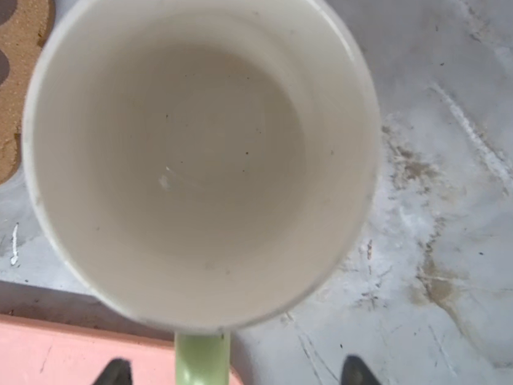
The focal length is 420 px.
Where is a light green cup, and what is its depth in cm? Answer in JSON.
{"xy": [200, 136], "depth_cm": 19.2}
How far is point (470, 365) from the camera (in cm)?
21.8
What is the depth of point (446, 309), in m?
0.22
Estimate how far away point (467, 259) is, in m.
0.21
